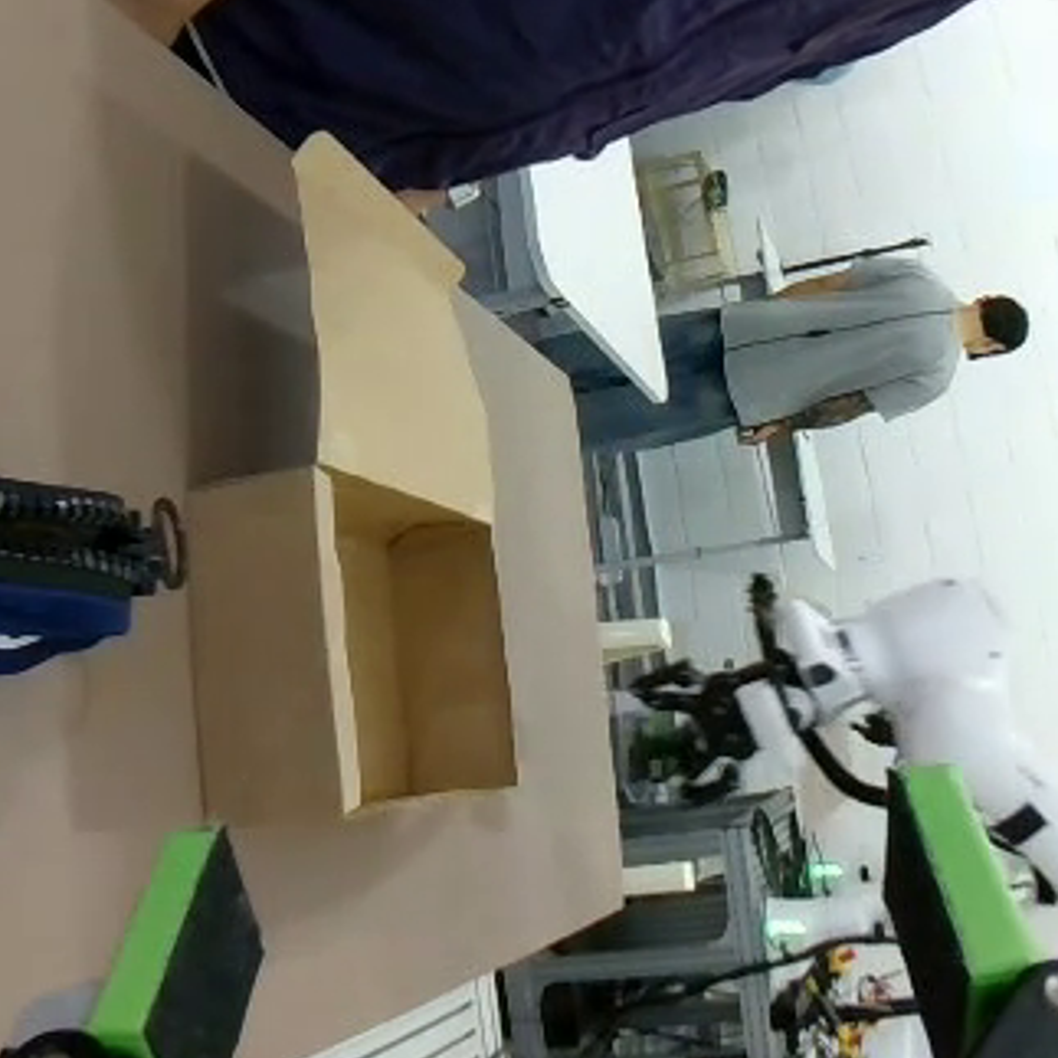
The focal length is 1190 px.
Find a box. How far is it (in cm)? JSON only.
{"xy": [335, 676], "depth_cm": 58.1}
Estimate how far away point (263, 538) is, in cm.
60.3
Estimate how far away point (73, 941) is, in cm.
47.5
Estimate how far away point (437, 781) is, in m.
0.80
